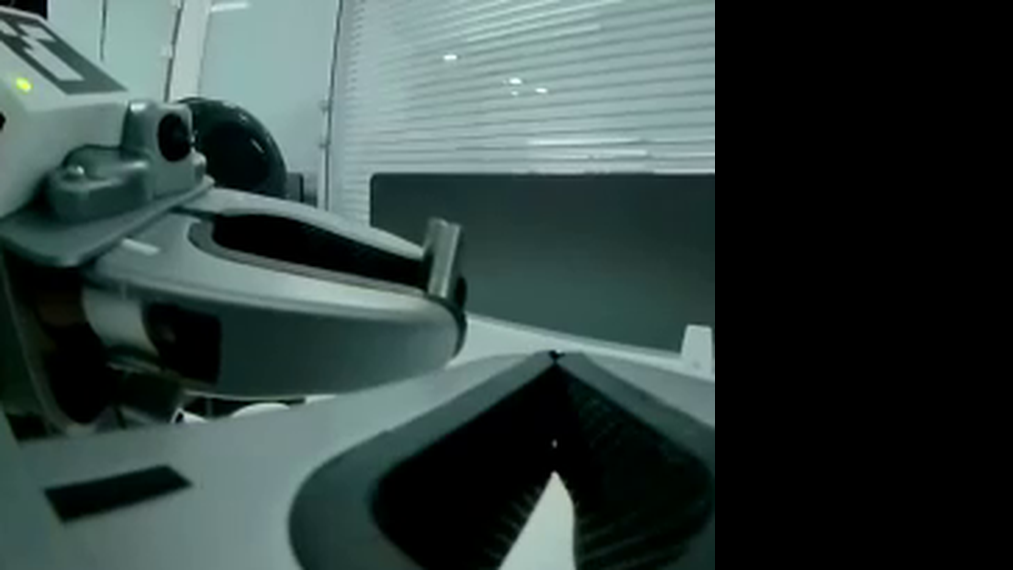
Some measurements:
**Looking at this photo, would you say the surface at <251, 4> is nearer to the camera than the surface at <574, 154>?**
No.

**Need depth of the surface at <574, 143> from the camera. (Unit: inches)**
21.0 in.

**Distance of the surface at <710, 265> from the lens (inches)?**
15.2 in.

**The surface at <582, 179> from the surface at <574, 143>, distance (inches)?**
3.1 in.

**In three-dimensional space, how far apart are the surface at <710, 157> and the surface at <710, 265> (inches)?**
5.8 in.

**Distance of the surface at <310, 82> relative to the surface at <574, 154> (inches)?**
28.8 in.

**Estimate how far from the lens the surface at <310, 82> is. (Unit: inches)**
40.4 in.

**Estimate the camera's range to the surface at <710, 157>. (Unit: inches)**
15.2 in.

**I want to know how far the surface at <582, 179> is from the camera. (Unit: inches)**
19.5 in.

